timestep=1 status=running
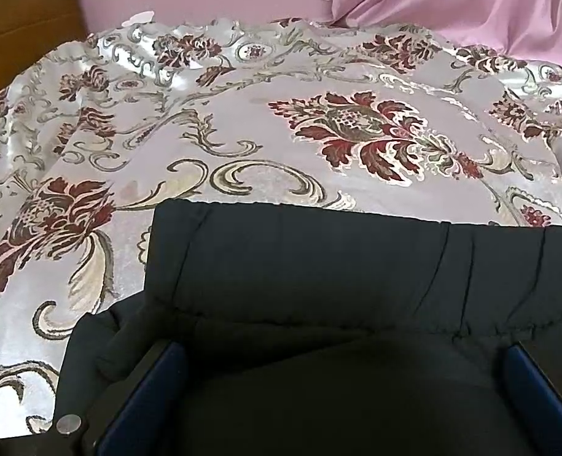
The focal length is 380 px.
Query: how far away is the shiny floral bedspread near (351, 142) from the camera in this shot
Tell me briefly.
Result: It's roughly 28.8 centimetres from the lens.
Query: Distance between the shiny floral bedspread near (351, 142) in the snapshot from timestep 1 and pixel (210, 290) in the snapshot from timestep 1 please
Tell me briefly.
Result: Looks like 20.8 centimetres.
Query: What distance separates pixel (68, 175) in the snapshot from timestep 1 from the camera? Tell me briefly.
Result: About 33.6 centimetres from the camera.
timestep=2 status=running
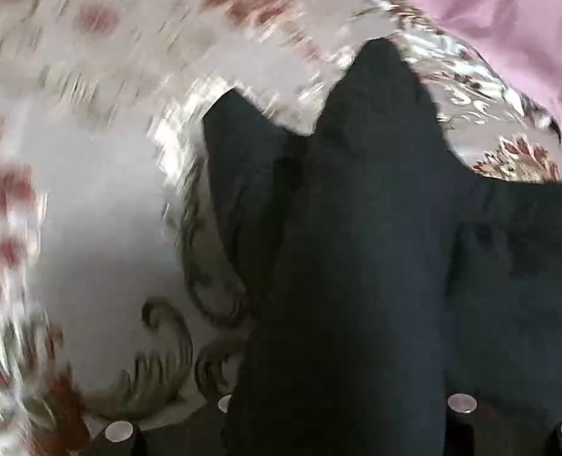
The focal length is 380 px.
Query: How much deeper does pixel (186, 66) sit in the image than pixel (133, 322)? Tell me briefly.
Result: Just about 10.1 centimetres.
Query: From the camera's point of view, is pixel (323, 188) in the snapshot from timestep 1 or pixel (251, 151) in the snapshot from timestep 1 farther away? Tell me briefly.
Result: Farther: pixel (251, 151) in the snapshot from timestep 1
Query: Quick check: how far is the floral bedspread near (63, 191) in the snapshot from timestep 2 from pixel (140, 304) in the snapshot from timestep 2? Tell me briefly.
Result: Around 6.4 centimetres.
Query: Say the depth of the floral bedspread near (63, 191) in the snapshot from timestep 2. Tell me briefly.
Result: The floral bedspread near (63, 191) in the snapshot from timestep 2 sits about 15.4 centimetres away.
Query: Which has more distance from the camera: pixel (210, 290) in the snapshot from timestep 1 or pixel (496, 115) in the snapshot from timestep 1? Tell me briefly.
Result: pixel (496, 115) in the snapshot from timestep 1
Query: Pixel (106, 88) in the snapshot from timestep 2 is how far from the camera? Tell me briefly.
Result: Estimated at 19.5 centimetres.
